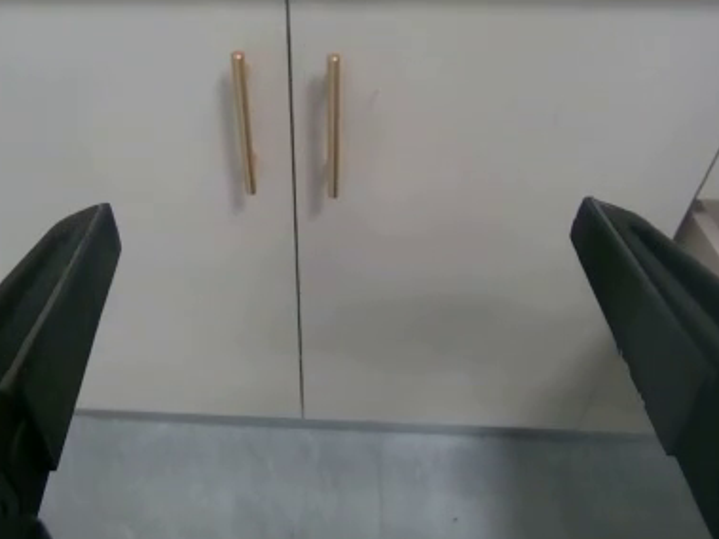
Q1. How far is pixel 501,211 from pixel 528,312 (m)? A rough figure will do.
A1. 0.17

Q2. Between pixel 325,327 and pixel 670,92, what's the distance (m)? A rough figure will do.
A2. 0.46

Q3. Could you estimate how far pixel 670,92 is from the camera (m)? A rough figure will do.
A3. 0.57

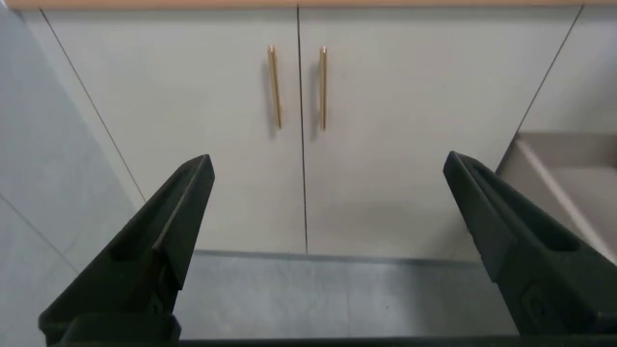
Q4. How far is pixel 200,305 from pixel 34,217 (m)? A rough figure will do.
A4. 0.51

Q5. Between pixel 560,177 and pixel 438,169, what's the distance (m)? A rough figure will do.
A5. 0.27

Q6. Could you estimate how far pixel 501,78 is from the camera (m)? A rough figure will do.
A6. 0.52

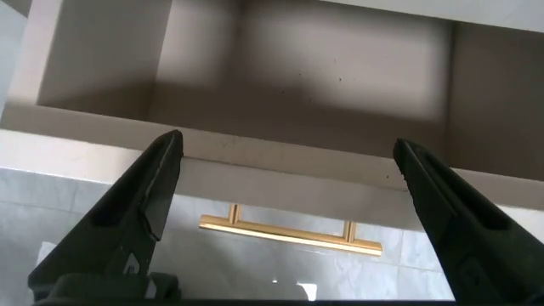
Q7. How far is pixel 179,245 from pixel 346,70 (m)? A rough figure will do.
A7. 0.56

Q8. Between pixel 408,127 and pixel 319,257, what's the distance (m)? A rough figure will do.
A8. 0.45

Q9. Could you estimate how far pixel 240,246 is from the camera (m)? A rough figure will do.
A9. 0.67

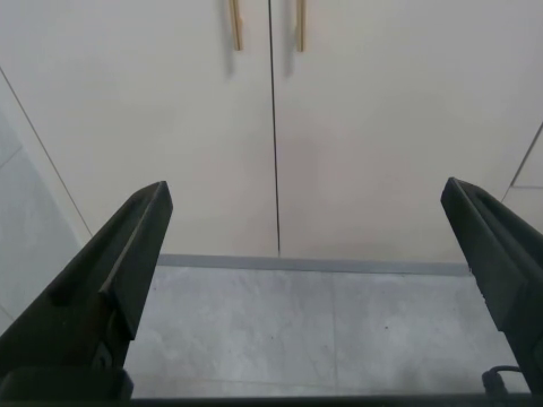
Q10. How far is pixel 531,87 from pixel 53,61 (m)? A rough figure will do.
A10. 0.69

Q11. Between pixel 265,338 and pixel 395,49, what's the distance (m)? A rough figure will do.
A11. 0.60

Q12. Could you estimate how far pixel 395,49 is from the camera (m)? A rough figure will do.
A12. 0.49

